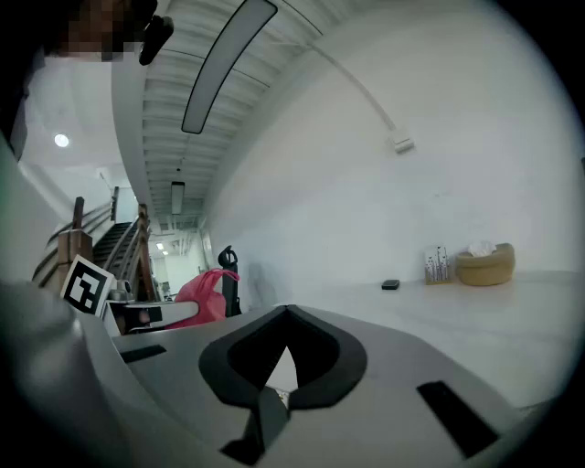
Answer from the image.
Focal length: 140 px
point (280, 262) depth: 104.7 centimetres
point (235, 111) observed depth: 116.8 centimetres
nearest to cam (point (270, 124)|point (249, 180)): point (270, 124)
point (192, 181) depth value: 210.6 centimetres
